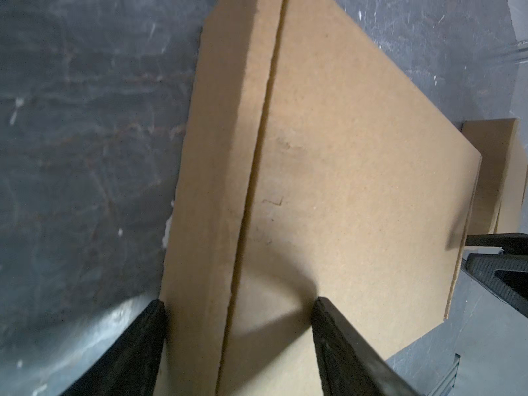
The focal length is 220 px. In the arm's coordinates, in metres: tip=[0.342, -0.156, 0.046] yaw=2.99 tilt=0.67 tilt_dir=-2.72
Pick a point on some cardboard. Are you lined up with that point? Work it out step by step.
Cardboard: pixel (329, 171)
Where the gripper would land, going straight down: (238, 315)
Gap right in the picture: about 0.033 m
Gap up in the picture: about 0.058 m
Picture right, in the arm's axes = (cos(yaw), sin(yaw)) = (cos(2.99), sin(2.99)) = (-0.989, 0.151)
Picture up, in the arm's axes = (-sin(yaw), cos(yaw)) = (-0.151, -0.989)
Move = gap right * picture right + gap up * picture up = 0.033 * (-0.989, 0.151) + 0.058 * (-0.151, -0.989) = (-0.041, -0.052) m
Goal = tip + move = (0.342, -0.156) + (-0.041, -0.052) = (0.301, -0.208) m
Distance to move = sqrt((-0.041)^2 + (-0.052)^2) = 0.066 m
Lined up (within 0.02 m)? 0.066 >= 0.02, so no
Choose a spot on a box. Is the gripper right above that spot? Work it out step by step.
Box: pixel (503, 179)
Where the gripper would land, going straight down: (238, 315)
Gap right in the picture: about 0.408 m
Gap up in the picture: about 0.033 m
Picture right, in the arm's axes = (cos(yaw), sin(yaw)) = (cos(2.99), sin(2.99)) = (-0.989, 0.151)
Picture up, in the arm's axes = (-sin(yaw), cos(yaw)) = (-0.151, -0.989)
Move = gap right * picture right + gap up * picture up = 0.408 * (-0.989, 0.151) + 0.033 * (-0.151, -0.989) = (-0.408, 0.029) m
Goal = tip + move = (0.342, -0.156) + (-0.408, 0.029) = (-0.066, -0.127) m
Distance to move = sqrt((-0.408)^2 + 0.029^2) = 0.409 m
Lined up (within 0.02 m)? 0.409 >= 0.02, so no
